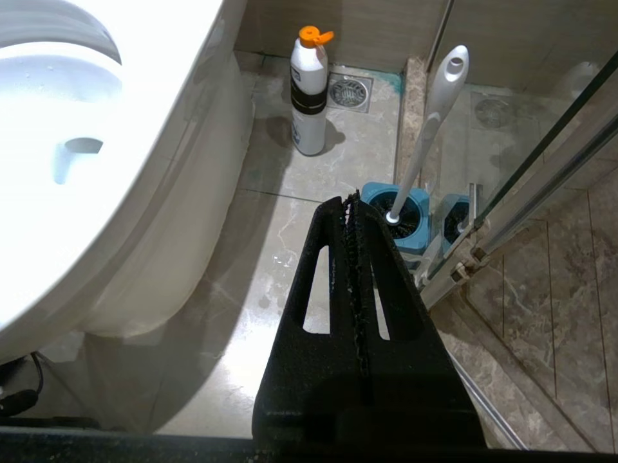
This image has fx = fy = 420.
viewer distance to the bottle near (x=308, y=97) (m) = 0.714
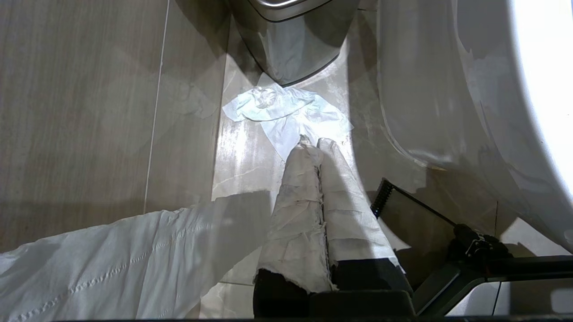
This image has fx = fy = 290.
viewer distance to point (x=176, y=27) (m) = 0.388
